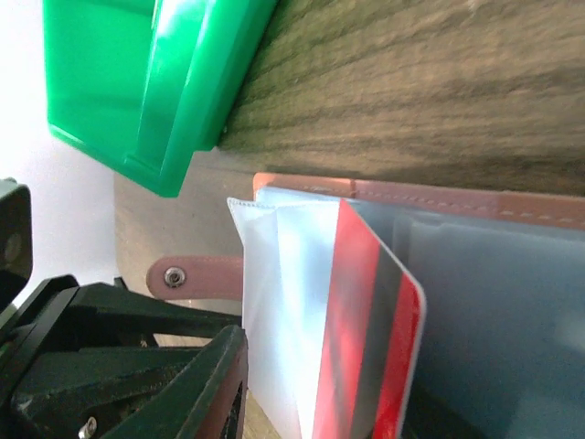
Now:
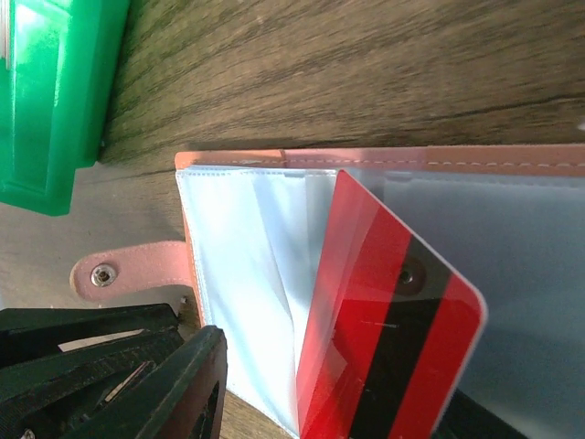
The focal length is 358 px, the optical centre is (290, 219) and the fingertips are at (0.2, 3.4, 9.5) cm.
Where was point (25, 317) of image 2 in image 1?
[113, 297]
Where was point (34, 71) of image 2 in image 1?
[173, 47]
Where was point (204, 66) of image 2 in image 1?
[366, 61]
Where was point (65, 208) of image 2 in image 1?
[175, 192]
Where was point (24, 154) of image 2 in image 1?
[149, 130]
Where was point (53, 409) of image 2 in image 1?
[117, 402]
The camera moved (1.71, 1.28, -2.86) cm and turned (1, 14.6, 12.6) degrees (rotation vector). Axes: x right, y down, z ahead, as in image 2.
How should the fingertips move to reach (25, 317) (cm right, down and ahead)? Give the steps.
Same point in image 1: (113, 297)
Lens distortion: small
Corrected for the turn = (113, 297) rotated by (-1, -14.6, -12.6) degrees = (7, 373)
Shift in y = 373 − 317 = 56 px
Pixels from centre = 373 − 219 = 154 px
Depth = (focal length × move down − pixels from centre × move ahead) / shift = (358 × 1.28 − 154 × (-2.86)) / 56 = (458.24 − (-440.44)) / 56 = 898.68 / 56 = 16.0 cm
Right of the camera ≈ -12.0 cm
Down from the camera ≈ 4.5 cm
From the fingertips = (right, down, depth) − fingertips = (-12.0, 4.5, 16.0) − (0.2, 3.4, 9.5) = (-12.2, 1.1, 6.5) cm
Is that point where the fingertips would close? no
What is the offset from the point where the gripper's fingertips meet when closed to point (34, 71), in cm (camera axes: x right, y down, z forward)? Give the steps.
Same point in image 1: (173, 47)
Lens distortion: small, but the shift is too small to rely on once the turn is undone
Estimated depth ≈ 13.8 cm
Right of the camera ≈ -10.0 cm
Down from the camera ≈ -5.8 cm
From the fingertips = (right, down, depth) − fingertips = (-10.0, -5.8, 13.8) − (0.2, 3.4, 9.5) = (-10.2, -9.2, 4.3) cm
Is that point where the fingertips would close? no
